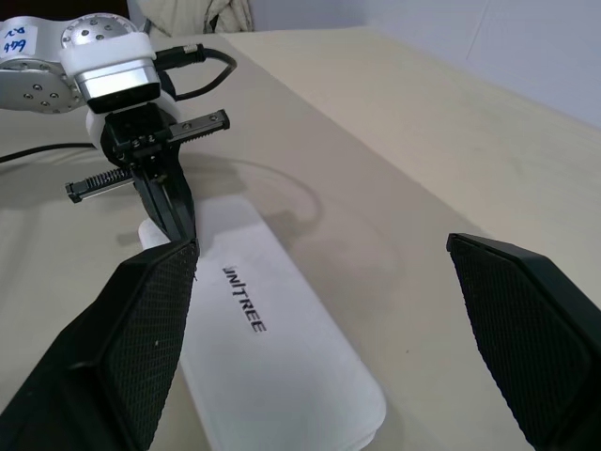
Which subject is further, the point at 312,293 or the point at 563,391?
the point at 312,293

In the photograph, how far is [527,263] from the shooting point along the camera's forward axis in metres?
0.07

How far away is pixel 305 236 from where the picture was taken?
12.00 inches

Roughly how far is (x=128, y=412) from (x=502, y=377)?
7.4 centimetres

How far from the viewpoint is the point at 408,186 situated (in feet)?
1.27

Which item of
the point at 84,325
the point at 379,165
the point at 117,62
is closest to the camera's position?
the point at 84,325

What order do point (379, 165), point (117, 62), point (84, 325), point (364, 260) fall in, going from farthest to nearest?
point (379, 165), point (364, 260), point (117, 62), point (84, 325)

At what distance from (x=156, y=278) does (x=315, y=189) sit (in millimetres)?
294

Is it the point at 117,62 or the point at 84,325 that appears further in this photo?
the point at 117,62

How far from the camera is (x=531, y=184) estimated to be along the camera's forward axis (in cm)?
41.7

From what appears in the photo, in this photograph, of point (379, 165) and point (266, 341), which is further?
point (379, 165)

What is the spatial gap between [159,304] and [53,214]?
0.925 feet

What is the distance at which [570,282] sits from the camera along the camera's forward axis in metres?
0.07

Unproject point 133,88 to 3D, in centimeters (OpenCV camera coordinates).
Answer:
(-9.4, -7.9, 21.1)

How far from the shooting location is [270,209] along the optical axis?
331 mm

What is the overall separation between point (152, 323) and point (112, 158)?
21.5cm

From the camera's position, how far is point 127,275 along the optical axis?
7.2 cm

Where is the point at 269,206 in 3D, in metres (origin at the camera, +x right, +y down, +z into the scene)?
(-0.023, -0.017, 0.334)

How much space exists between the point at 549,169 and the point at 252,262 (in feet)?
1.33

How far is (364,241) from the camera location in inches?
12.05

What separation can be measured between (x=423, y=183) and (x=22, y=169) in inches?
15.48

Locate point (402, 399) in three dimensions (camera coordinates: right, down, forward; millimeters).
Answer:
(60, 99, 207)

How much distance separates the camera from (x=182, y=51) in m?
0.25
